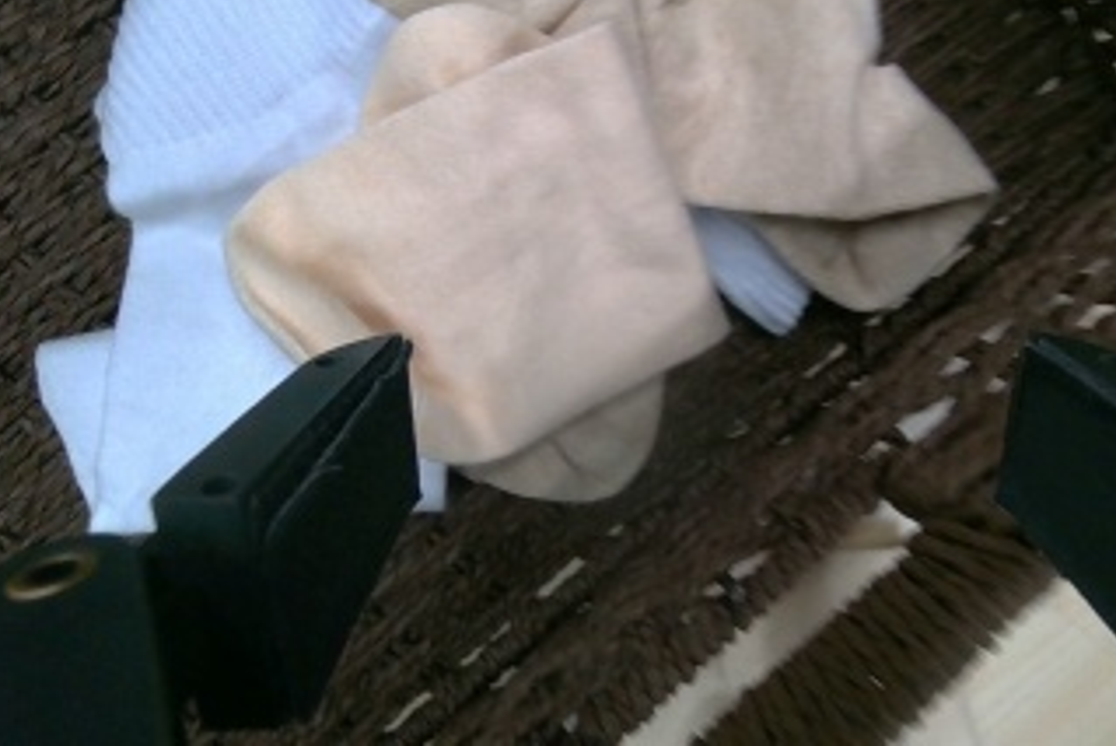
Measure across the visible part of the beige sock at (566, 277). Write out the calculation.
Actual span: about 8.9 cm
Opposite edges: (368, 127), (680, 363)
Apparent span = sqrt((680 - 368)^2 + (363 - 127)^2) = 391 px
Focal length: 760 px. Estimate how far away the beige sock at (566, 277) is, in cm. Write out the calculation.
Depth = focal length * actual span / apparent span = 760 * 8.9 / 391 = 17.3 cm
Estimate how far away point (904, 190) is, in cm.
18.8
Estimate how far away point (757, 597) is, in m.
0.156
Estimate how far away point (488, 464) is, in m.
0.197
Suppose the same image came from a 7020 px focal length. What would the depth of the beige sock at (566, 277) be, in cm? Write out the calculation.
Depth = focal length * actual span / apparent span = 7020 * 8.9 / 391 = 159.8 cm
